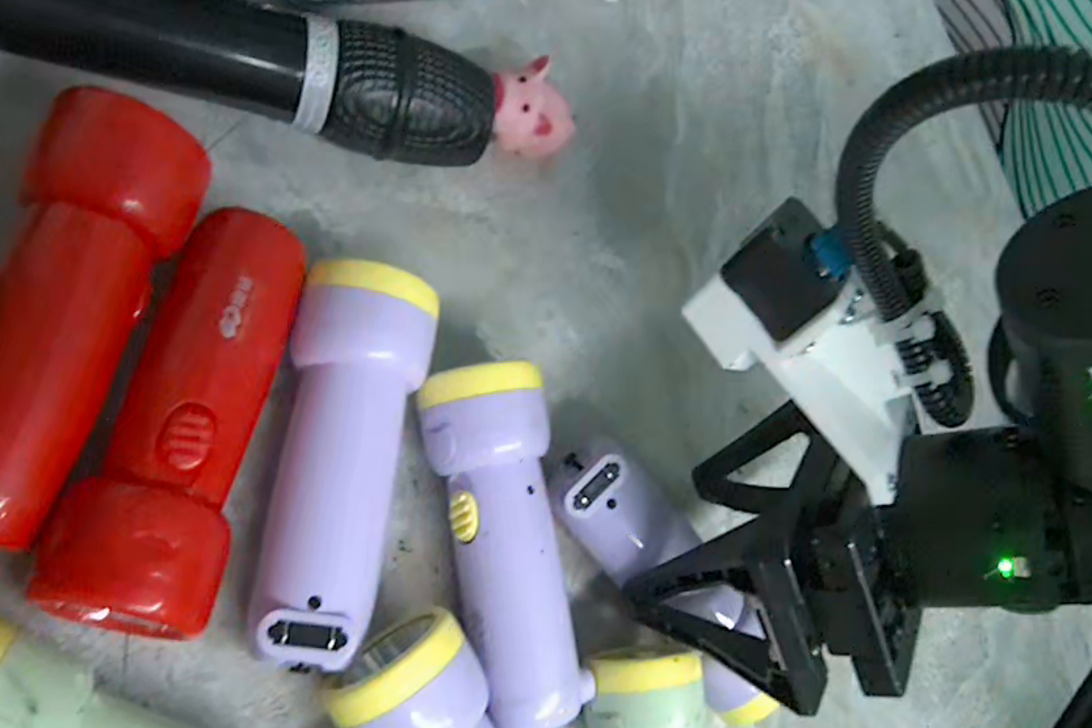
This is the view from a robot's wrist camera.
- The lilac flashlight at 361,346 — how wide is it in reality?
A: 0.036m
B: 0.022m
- A
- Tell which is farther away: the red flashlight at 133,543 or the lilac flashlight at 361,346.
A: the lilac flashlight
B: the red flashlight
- A
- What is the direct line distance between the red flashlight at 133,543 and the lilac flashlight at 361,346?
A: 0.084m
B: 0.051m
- A
